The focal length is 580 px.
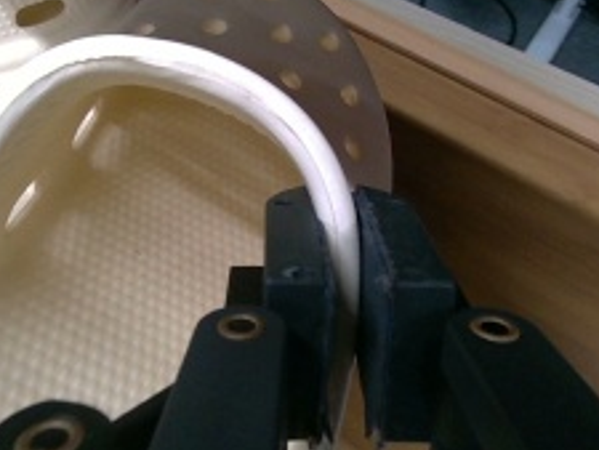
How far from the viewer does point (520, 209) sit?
0.243 metres

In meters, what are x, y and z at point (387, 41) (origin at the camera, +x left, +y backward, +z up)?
(-0.045, -0.295, 0.095)

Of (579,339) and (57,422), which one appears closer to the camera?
(57,422)

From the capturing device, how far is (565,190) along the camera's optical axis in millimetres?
252

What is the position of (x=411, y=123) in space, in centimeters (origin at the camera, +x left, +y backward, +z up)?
(-5.1, -26.4, 4.6)

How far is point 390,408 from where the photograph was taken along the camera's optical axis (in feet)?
0.260

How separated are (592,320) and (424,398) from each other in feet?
0.541

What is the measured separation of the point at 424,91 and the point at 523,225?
0.081m

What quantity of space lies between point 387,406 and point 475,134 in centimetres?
20.8

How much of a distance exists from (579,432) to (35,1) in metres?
0.193

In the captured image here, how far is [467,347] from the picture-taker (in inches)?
2.67

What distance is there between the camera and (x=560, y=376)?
0.064 m

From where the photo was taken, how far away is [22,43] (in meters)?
0.184

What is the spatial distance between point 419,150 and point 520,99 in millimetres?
66

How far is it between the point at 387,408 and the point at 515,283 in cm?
15.8

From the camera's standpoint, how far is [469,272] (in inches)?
8.74

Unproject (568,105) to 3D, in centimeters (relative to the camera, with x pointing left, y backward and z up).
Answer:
(-13.1, -28.3, 5.9)

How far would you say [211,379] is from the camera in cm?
6.3

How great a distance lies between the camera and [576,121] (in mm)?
277
